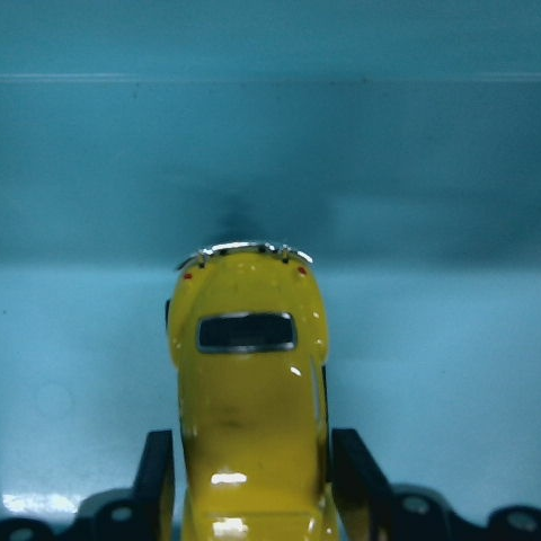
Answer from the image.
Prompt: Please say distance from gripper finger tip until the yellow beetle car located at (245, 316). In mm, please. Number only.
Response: 51

